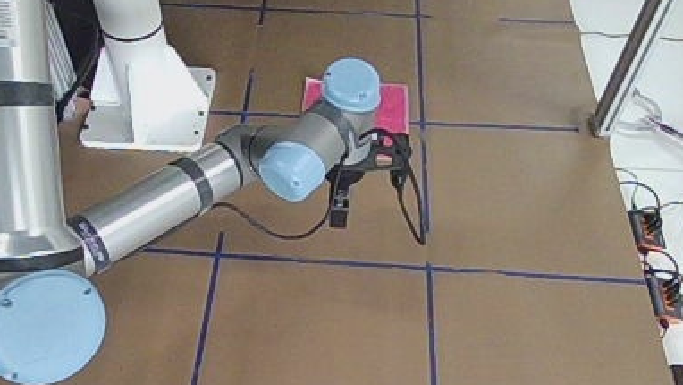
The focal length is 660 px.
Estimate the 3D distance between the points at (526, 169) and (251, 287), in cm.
64.3
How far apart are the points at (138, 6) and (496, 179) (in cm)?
77.9
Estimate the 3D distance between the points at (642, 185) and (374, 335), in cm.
77.8
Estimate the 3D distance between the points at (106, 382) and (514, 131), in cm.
99.6
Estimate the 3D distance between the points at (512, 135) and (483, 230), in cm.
28.3
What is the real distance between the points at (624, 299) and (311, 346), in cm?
57.6
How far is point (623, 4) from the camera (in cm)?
190.7
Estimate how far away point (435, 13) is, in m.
1.709
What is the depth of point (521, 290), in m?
1.216
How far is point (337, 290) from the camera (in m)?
1.212
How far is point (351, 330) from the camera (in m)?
1.160
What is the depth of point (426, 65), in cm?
158.0
